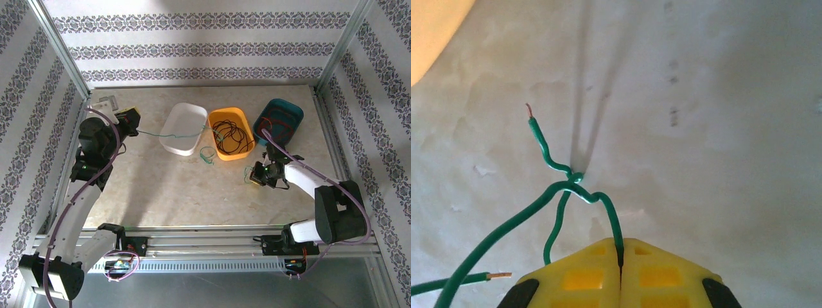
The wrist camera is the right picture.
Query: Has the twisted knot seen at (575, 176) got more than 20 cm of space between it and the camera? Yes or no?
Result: No.
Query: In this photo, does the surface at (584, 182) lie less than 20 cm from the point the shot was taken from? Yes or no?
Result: Yes.
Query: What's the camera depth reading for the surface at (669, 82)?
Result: 8.1 cm.
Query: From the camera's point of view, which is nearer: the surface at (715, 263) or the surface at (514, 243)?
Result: The surface at (715, 263).
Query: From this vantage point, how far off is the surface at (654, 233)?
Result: 10.4 cm.
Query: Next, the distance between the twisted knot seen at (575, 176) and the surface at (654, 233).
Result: 4.1 cm.
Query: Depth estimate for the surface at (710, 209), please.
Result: 9.0 cm.
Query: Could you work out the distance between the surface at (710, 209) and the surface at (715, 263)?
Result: 2.3 cm.
